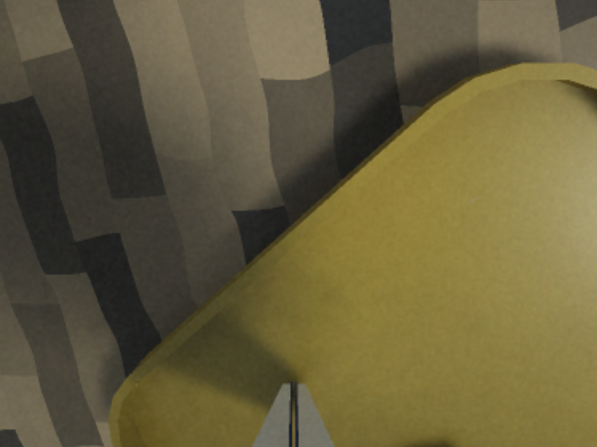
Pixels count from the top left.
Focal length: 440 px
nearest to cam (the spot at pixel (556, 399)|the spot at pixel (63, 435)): The spot at pixel (556, 399).
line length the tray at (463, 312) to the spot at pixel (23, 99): 5.4 inches.
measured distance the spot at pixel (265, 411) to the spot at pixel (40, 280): 3.3 inches.
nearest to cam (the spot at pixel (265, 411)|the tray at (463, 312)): The tray at (463, 312).
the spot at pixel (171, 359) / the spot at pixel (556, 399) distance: 4.3 inches.
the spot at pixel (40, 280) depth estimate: 5.7 inches.
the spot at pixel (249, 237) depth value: 4.9 inches.
